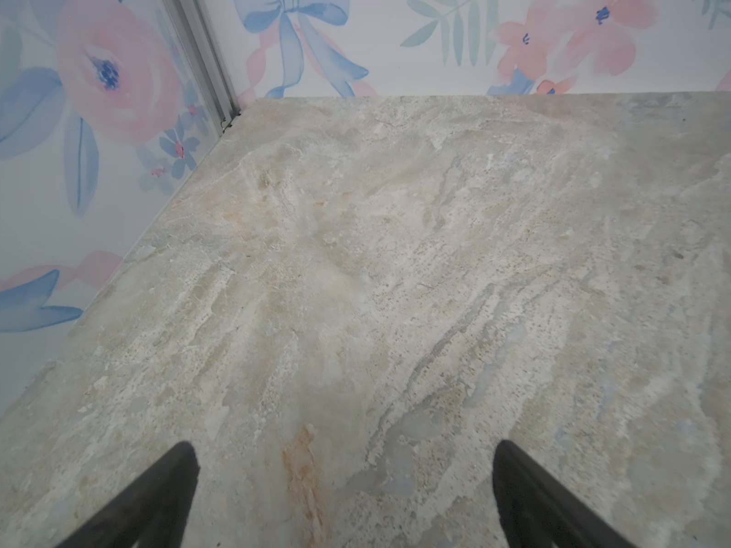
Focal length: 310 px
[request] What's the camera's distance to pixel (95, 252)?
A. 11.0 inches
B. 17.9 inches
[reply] A. 11.0 inches
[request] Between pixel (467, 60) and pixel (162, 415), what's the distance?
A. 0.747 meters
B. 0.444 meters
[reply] B. 0.444 meters
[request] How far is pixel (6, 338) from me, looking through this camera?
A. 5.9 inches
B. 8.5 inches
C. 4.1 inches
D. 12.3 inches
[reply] B. 8.5 inches
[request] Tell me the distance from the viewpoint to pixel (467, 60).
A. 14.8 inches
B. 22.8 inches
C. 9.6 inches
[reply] A. 14.8 inches
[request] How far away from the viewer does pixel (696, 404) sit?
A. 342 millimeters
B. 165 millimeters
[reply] B. 165 millimeters
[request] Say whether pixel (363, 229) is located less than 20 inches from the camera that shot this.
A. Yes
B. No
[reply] A. Yes
